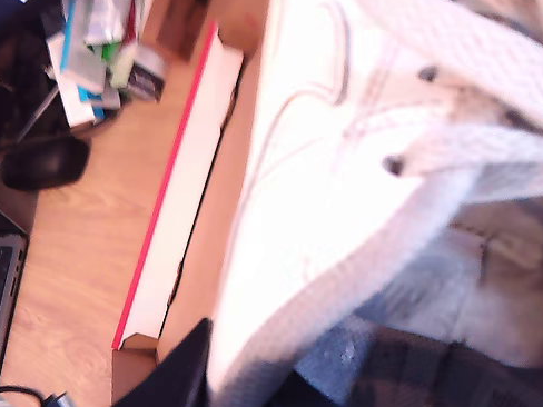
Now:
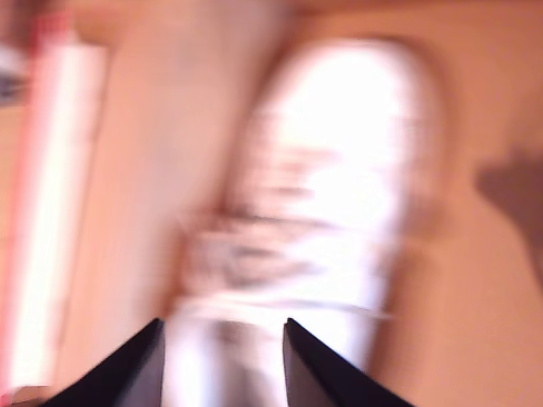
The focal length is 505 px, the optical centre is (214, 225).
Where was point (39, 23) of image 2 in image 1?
[183, 34]
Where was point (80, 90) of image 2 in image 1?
[217, 85]
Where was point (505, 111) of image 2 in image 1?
out of view
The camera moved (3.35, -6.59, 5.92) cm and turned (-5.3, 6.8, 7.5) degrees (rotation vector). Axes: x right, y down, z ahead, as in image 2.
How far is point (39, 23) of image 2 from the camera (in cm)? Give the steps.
Same point in image 1: (183, 34)
Lens distortion: small
Without the rotation = (183, 34) rotated by (5.3, -6.8, -7.5) degrees = (90, -15)
Disparity in x = 90 - 39 = 51 px
Pixels from centre = 90 - 214 = -124 px
Depth = (focal length * move right - pixels from centre * move ahead) / disparity = (505 * 3.35 - (-124) * 5.92) / 51 = (1691.75 - (-734.08)) / 51 = 2425.83 / 51 = 47.6 cm
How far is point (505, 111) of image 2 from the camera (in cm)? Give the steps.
Same point in image 1: out of view, so can't triangulate
Estimated depth ~ 25.9 cm
